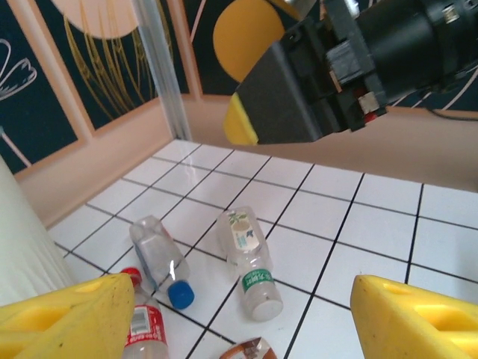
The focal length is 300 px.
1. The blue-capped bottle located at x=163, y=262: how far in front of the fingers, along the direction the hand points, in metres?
0.240 m
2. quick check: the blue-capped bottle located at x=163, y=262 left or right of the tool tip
left
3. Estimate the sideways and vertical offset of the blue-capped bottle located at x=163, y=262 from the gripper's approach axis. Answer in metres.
left by 0.104 m, down by 0.203 m
